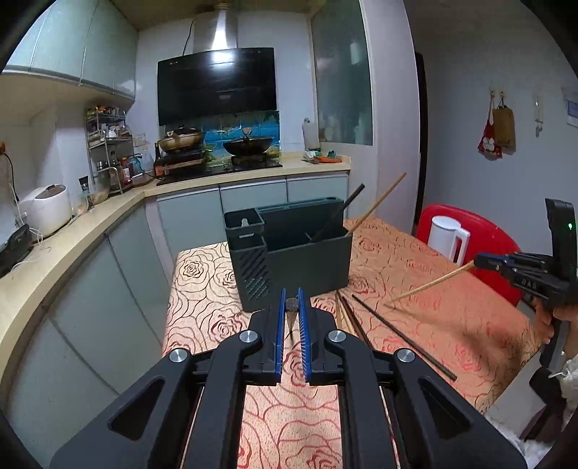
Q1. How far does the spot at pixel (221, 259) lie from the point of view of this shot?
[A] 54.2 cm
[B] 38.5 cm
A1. A

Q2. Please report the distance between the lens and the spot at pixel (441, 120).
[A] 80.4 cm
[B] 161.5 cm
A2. B

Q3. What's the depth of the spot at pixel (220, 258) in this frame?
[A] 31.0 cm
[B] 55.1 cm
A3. B

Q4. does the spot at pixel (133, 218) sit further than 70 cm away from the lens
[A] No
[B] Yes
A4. B

